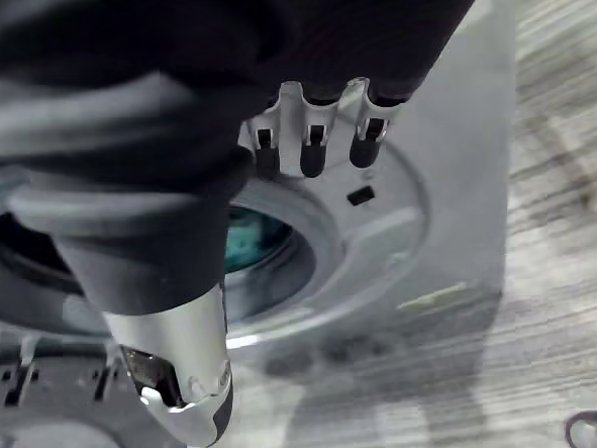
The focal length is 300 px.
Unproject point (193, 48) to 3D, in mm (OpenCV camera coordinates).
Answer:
(-16, -27, 47)

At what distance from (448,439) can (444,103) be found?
498 millimetres

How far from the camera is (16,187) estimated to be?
0.183 meters

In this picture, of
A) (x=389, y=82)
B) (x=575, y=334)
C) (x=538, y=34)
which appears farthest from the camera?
(x=538, y=34)

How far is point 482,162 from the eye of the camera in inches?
9.86

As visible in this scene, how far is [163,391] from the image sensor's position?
0.099m

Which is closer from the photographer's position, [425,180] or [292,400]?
[425,180]

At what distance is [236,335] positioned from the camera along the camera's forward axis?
50.3 cm

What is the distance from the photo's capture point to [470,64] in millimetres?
191

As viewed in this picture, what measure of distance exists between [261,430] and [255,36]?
72.5 centimetres

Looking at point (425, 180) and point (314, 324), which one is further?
point (314, 324)

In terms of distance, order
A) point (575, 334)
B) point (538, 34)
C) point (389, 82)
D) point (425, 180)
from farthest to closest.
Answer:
point (538, 34), point (575, 334), point (425, 180), point (389, 82)

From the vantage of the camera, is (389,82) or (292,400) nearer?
(389,82)

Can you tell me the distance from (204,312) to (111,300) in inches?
1.20

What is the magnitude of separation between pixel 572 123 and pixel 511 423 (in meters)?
0.471

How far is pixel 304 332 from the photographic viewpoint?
53.1 centimetres

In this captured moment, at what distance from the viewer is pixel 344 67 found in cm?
7.3

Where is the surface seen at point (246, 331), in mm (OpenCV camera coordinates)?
(-84, 175, 484)

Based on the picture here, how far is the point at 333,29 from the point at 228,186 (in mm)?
37

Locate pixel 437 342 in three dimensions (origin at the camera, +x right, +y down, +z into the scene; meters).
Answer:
(0.232, 0.198, 0.514)

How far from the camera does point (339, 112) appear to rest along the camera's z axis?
0.609ft

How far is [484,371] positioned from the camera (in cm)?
47.0

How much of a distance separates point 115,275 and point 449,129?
0.741 feet
